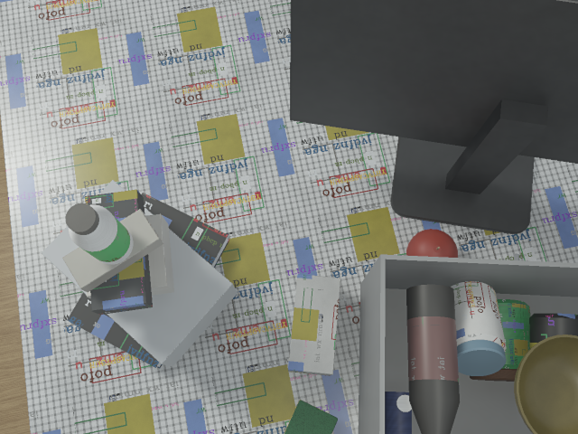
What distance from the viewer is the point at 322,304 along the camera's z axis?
0.884 metres

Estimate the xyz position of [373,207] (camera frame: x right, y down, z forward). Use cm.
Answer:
(13.4, -1.5, 100.7)

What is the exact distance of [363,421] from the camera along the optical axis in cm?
85.9

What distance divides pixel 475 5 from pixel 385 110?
9.91 inches

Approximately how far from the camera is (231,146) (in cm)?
103.3

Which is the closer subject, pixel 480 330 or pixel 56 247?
pixel 480 330

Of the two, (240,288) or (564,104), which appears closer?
(564,104)

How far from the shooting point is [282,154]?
40.56 inches

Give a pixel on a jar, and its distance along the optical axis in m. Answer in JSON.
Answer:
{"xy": [478, 329], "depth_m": 0.788}

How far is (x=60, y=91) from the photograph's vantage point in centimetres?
105.9

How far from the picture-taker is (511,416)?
920mm

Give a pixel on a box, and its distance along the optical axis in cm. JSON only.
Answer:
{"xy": [101, 271], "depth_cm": 73.8}

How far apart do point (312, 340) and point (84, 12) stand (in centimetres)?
69.2

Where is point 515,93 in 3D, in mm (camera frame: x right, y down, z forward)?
(263, -143, 735)

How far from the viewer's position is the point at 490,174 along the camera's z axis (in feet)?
3.007

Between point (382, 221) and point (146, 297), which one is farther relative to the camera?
point (382, 221)

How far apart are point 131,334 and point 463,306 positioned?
437 millimetres

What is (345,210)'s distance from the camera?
1005 millimetres

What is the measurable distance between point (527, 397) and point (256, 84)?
0.633 meters
